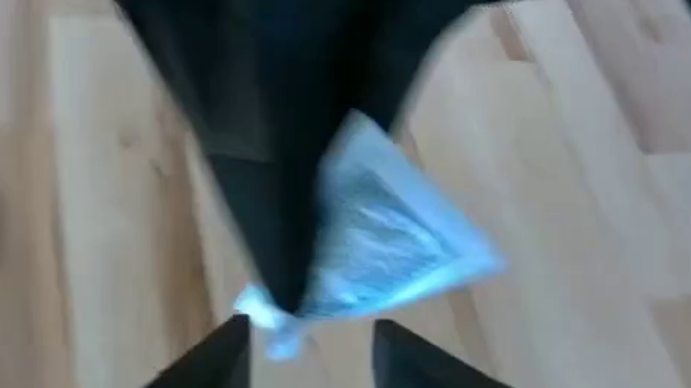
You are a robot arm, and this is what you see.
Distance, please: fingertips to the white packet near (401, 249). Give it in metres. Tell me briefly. The gap between the jaw tips and the white packet near (401, 249) is about 0.033 metres.
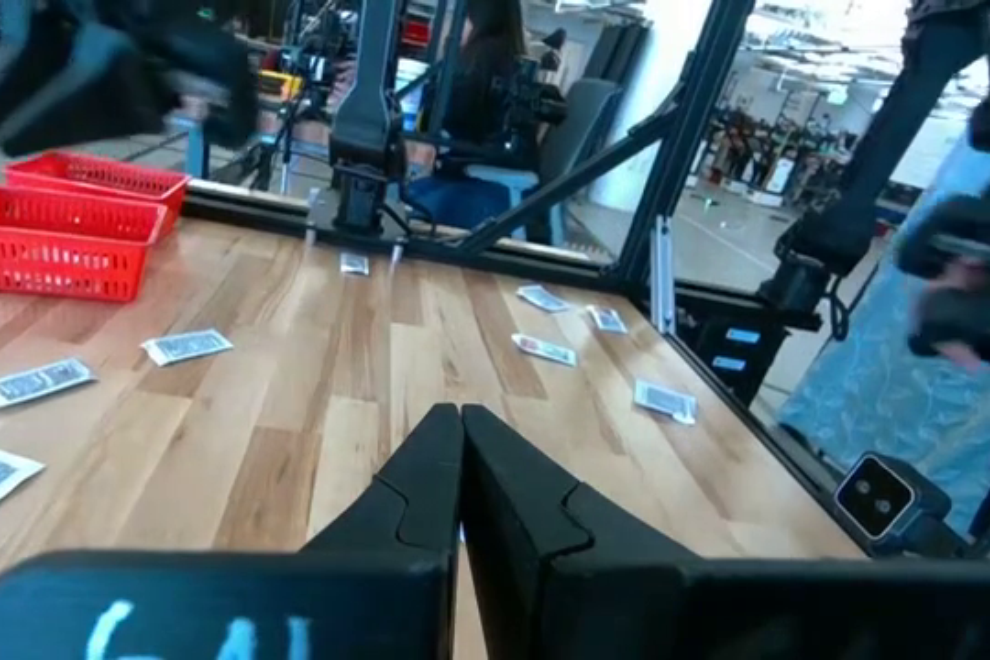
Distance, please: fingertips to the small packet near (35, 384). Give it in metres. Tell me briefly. The gap between the jaw tips and the small packet near (35, 384) is about 0.365 metres.
